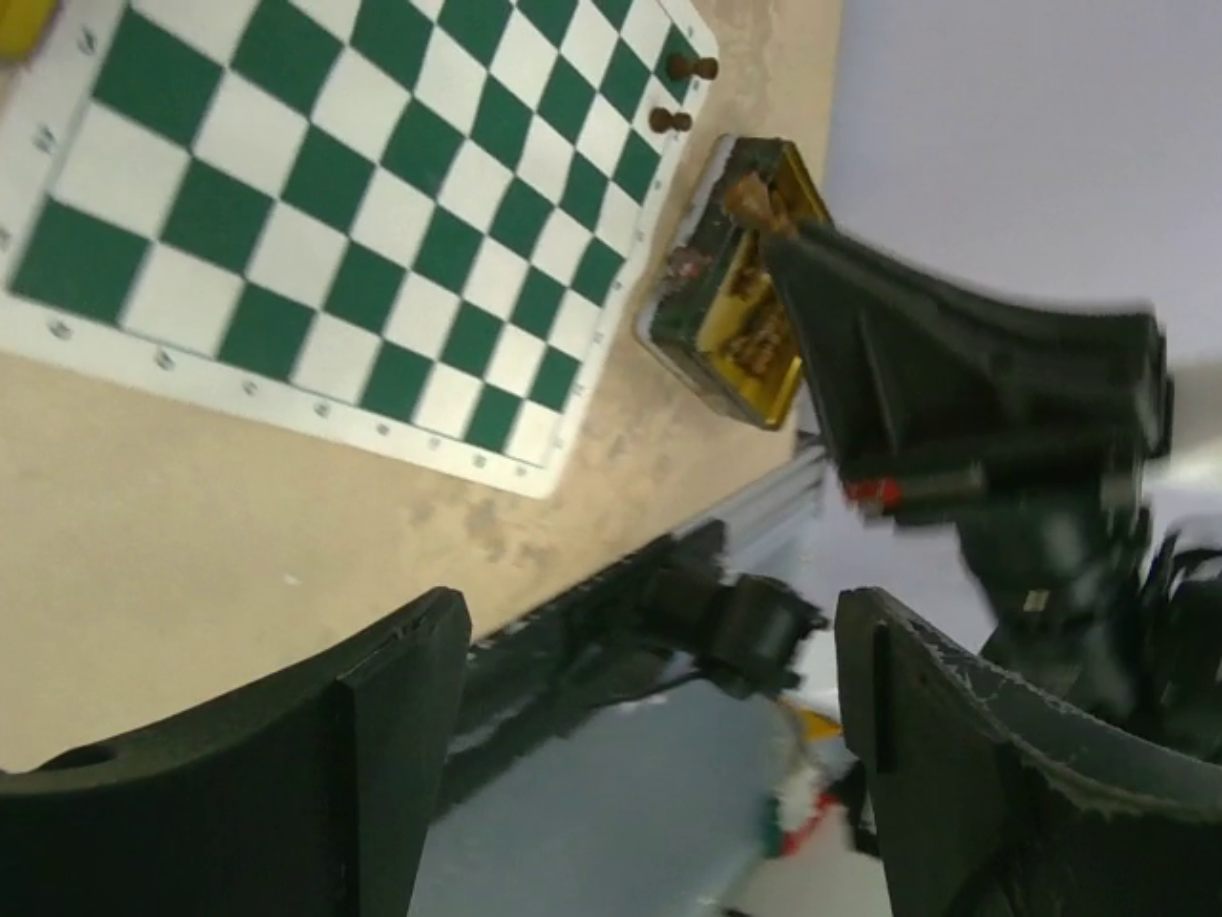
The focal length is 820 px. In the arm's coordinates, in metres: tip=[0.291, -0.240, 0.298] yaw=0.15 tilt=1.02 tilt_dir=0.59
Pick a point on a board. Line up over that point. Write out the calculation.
Board: pixel (308, 224)
Where the gripper would land: (17, 335)
Error right in the picture ≈ 0.116 m
Error up in the picture ≈ 0.022 m
Picture right, in the arm's axes = (cos(yaw), sin(yaw)) = (cos(0.15), sin(0.15)) = (0.989, 0.149)
Picture up, in the arm's axes = (-sin(yaw), cos(yaw)) = (-0.149, 0.989)
Move = error right × picture right + error up × picture up = 0.116 × (0.989, 0.149) + 0.022 × (-0.149, 0.989) = (0.111, 0.039) m
Goal = tip + move = (0.291, -0.240) + (0.111, 0.039) = (0.402, -0.201) m
Length of the move = √(0.111² + 0.039²) = 0.118 m
Lined up already (within 0.02 m)? 0.118 ≥ 0.02, so no
